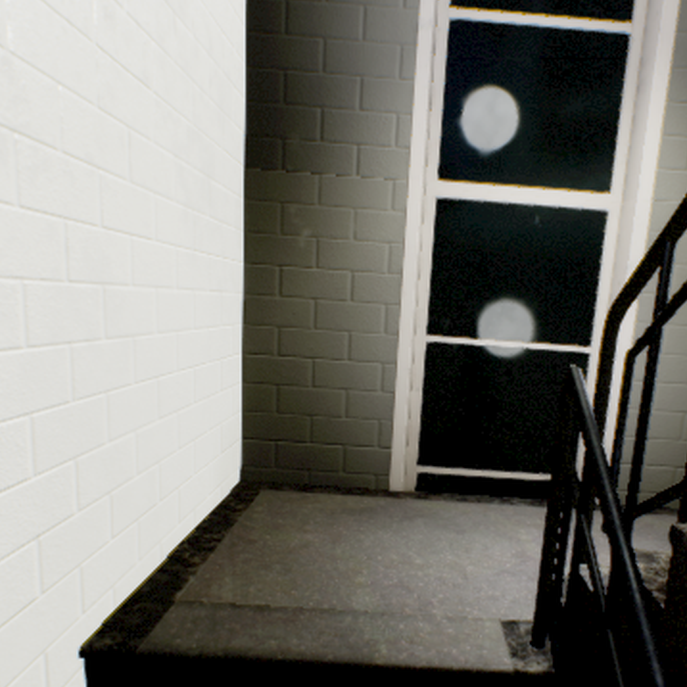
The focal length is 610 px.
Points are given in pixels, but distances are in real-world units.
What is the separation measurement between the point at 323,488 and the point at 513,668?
6.40ft

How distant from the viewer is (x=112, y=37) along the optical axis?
2.10 metres

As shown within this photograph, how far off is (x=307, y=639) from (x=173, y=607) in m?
0.52

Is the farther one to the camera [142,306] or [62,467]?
[142,306]

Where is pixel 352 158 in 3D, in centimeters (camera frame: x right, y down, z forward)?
(7, -96, 352)

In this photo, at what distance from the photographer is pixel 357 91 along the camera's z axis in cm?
350

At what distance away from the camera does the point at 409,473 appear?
3.74m

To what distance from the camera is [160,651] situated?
6.10 ft

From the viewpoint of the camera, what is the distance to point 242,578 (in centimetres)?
237

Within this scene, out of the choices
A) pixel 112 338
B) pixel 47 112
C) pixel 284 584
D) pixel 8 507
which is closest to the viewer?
pixel 8 507

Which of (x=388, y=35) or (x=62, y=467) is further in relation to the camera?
(x=388, y=35)

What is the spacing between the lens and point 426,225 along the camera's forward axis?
3647 millimetres

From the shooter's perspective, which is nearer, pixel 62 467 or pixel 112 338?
pixel 62 467

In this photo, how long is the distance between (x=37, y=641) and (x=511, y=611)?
5.00 feet

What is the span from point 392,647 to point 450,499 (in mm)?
1634

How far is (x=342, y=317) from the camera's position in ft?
11.7

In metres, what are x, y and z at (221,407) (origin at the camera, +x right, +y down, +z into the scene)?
(-0.62, 0.36, 3.28)

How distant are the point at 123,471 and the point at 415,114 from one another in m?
2.37

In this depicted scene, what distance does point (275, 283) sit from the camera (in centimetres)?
360

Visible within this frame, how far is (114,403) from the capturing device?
211 centimetres

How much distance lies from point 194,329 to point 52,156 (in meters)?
1.16

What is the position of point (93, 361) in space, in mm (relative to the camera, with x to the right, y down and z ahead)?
(-742, 75, 1979)

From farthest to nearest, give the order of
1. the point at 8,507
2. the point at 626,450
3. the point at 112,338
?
the point at 626,450, the point at 112,338, the point at 8,507
